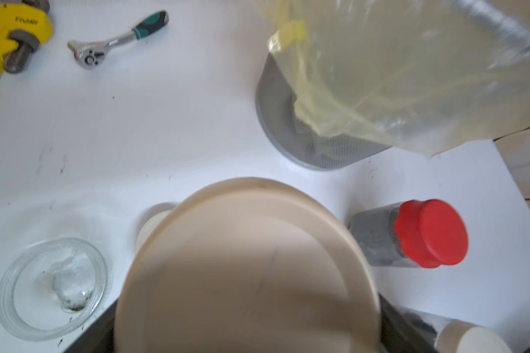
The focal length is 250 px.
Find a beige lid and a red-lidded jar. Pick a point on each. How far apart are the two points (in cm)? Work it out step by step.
Beige lid: pixel (249, 297), depth ≈ 8.3 cm
Red-lidded jar: pixel (408, 234), depth ≈ 26.4 cm
Gap in the image plane ≈ 17.3 cm
Depth gap = 26.4 - 8.3 = 18.1 cm
Distance = √(gap in the image plane² + depth gap²) = √(17.3² + 18.1²) = 25.0 cm
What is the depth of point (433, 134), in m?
0.193
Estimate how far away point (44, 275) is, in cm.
27.1
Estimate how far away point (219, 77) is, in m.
0.400
